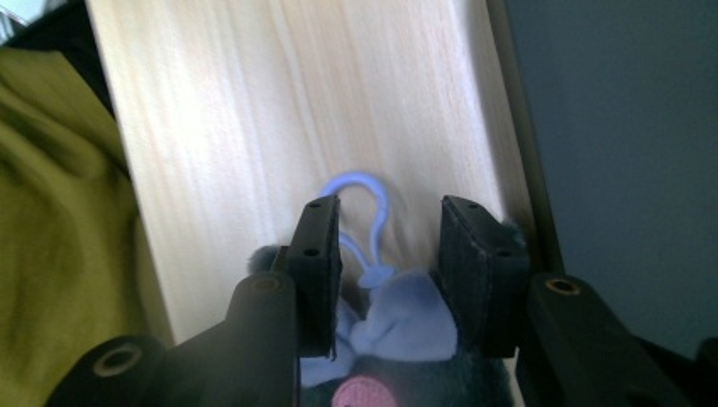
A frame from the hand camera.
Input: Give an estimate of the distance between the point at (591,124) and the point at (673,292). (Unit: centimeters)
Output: approx. 6.1cm
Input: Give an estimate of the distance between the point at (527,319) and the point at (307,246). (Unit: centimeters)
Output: approx. 4.5cm
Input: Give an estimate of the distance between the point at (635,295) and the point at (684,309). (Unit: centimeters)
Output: approx. 1.5cm
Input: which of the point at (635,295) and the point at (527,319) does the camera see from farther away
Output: the point at (635,295)
